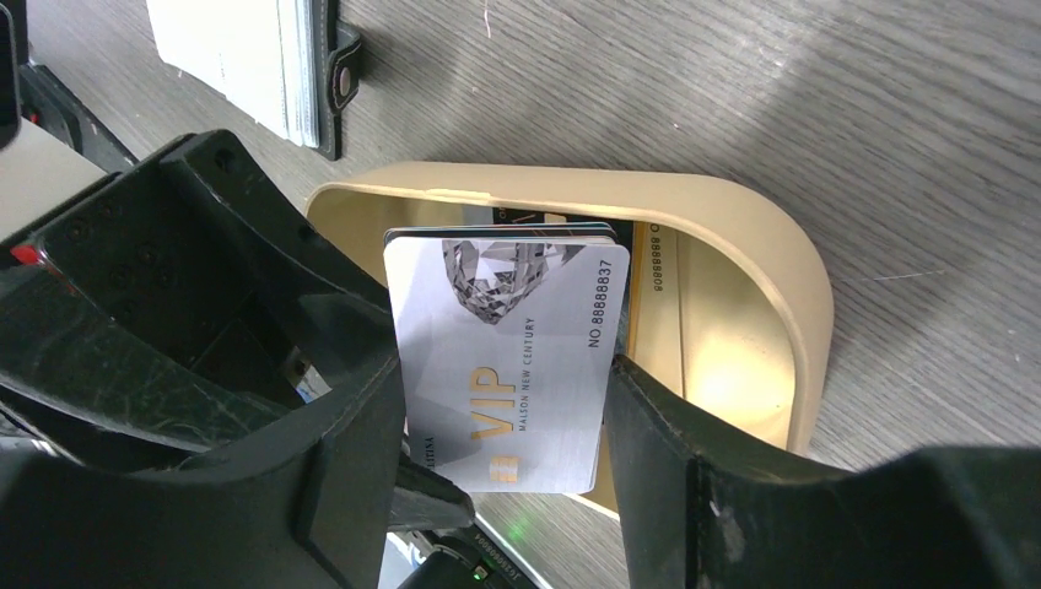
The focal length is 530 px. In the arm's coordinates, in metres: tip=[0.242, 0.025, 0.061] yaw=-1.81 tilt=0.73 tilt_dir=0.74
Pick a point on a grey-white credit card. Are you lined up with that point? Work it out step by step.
Grey-white credit card: at (503, 301)
Going straight down, the gripper lands at: (503, 365)
Error right in the image ≈ 0.008 m
Error up in the image ≈ 0.028 m
Image right, in the arm's axes = (cos(yaw), sin(yaw)) = (cos(-1.81), sin(-1.81)) = (-0.237, -0.972)
Image up, in the arm's axes = (-sin(yaw), cos(yaw)) = (0.972, -0.237)
Move = error right × image right + error up × image up = 0.008 × (-0.237, -0.972) + 0.028 × (0.972, -0.237) = (0.025, -0.014) m
Goal = tip + move = (0.242, 0.025) + (0.025, -0.014) = (0.267, 0.011) m
Length of the move = √(0.025² + (-0.014)²) = 0.029 m
Lined up (within 0.02 m)? 0.029 ≥ 0.02, so no
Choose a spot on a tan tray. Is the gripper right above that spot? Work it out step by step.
Tan tray: at (735, 220)
Going straight down, the gripper lands at: (503, 365)
Error right in the image ≈ 0.048 m
Error up in the image ≈ 0.046 m
Image right, in the arm's axes = (cos(yaw), sin(yaw)) = (cos(-1.81), sin(-1.81)) = (-0.237, -0.972)
Image up, in the arm's axes = (-sin(yaw), cos(yaw)) = (0.972, -0.237)
Move = error right × image right + error up × image up = 0.048 × (-0.237, -0.972) + 0.046 × (0.972, -0.237) = (0.033, -0.058) m
Goal = tip + move = (0.242, 0.025) + (0.033, -0.058) = (0.275, -0.033) m
Length of the move = √(0.033² + (-0.058)²) = 0.067 m
Lined up (within 0.02 m)? 0.067 ≥ 0.02, so no
